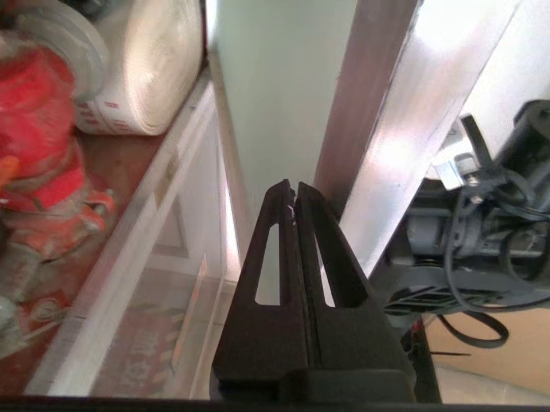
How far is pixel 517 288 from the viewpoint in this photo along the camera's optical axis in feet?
1.12

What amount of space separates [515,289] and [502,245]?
0.06m

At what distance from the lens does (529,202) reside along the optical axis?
0.29 m

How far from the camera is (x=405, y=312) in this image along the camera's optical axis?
38.8 centimetres

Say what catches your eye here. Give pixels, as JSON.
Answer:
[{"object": "red valve", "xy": [1, 126]}, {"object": "brushed-silver frame bar", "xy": [385, 132]}, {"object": "rolled white hose", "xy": [151, 63]}, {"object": "fire hydrant cabinet", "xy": [110, 171]}]

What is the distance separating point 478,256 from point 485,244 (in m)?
0.02

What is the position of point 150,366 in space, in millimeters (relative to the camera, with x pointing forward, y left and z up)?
(511, 175, -225)

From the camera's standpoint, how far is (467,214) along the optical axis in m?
0.31

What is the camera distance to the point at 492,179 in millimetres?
277

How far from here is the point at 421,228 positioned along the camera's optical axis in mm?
323

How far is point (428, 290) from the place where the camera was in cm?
36.3

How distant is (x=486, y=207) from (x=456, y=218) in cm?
2.6

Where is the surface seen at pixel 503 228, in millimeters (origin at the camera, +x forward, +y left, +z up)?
(316, -190, -18)

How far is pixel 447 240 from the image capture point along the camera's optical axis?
321mm
